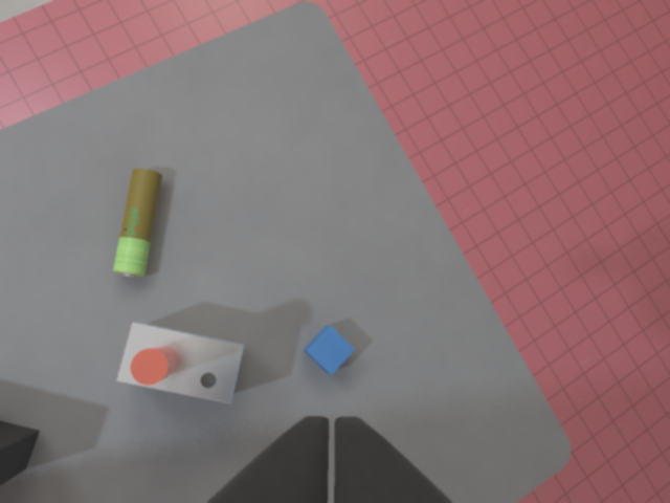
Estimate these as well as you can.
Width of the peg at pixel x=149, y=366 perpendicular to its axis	1.6 centimeters
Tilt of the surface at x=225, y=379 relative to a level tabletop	0 degrees
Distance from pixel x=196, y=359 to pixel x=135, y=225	9.5 centimeters
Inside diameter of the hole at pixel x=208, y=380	0.8 centimeters
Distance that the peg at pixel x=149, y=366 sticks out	5.4 centimeters
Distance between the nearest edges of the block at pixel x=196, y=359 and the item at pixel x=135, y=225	2.9 centimeters
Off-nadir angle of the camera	13 degrees
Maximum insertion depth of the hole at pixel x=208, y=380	1.5 centimeters
